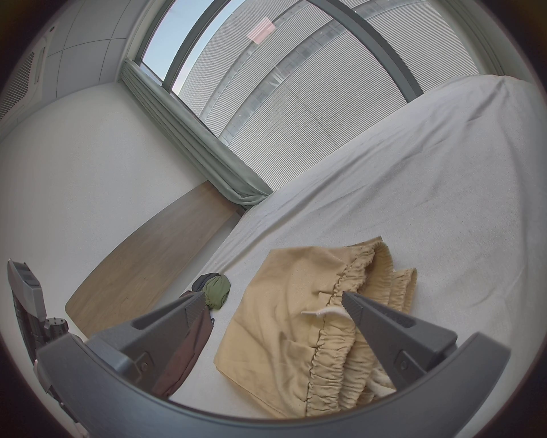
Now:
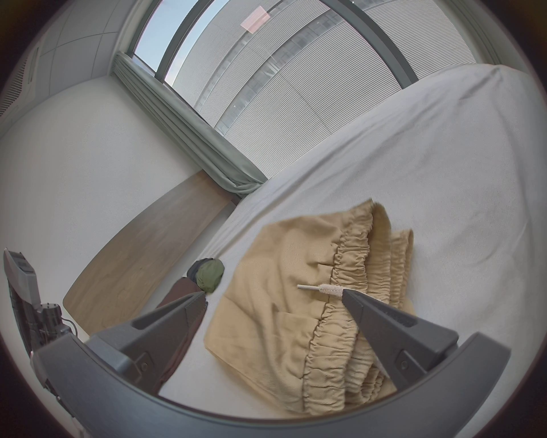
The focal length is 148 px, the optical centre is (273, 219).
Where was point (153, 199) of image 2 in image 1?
[158, 209]
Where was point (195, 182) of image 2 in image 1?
[201, 192]
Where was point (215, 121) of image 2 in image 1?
[220, 130]
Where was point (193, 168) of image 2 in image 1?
[198, 178]
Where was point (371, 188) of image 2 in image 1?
[378, 218]
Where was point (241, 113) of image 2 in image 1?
[247, 125]
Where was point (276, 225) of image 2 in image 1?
[285, 252]
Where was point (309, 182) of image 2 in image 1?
[316, 202]
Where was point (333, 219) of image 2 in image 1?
[341, 254]
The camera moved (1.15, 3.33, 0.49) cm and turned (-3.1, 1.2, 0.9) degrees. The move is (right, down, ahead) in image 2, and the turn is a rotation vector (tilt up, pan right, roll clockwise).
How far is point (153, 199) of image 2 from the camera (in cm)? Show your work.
Same point in image 1: (158, 209)
Lens distortion: too large to triangulate
Depth by eye ≈ 87.3 cm
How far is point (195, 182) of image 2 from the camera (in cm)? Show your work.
Same point in image 1: (201, 192)
Lens distortion: too large to triangulate
Depth by eye ≈ 113.5 cm
